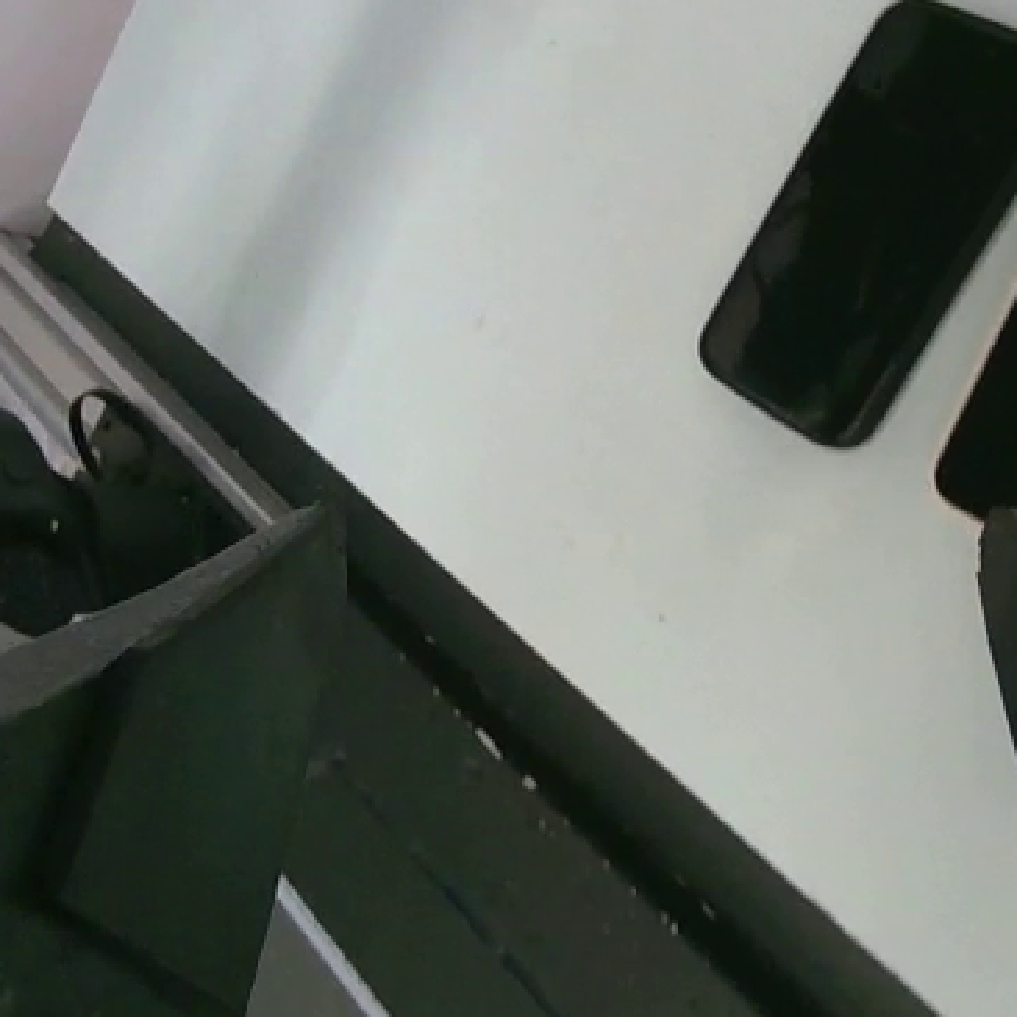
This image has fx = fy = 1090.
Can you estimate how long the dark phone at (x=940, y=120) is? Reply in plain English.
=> Probably 15.0cm.
